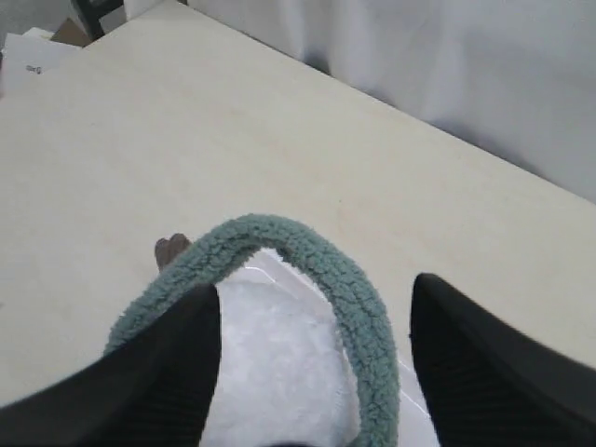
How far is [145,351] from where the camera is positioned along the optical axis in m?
0.082

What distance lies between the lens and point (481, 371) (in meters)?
0.077

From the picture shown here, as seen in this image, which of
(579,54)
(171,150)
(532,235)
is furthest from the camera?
(171,150)

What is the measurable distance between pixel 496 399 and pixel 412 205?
0.398 metres

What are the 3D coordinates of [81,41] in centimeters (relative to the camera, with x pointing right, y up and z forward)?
(-52.4, 39.9, 112.5)

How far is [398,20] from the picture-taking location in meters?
0.459

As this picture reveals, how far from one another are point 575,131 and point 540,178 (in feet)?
0.219

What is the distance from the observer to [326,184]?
0.476 metres

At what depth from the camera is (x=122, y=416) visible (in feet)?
0.199

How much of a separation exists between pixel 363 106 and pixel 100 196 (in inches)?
12.16

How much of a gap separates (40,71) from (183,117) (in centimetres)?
75.7

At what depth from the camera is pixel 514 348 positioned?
79 millimetres

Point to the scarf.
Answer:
(252, 236)

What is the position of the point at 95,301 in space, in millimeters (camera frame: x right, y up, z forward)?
(-177, -84, 406)

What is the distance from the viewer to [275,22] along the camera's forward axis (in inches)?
22.52

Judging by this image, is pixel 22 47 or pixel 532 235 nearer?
pixel 532 235

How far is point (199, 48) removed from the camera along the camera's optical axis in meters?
0.612

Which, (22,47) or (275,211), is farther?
(22,47)
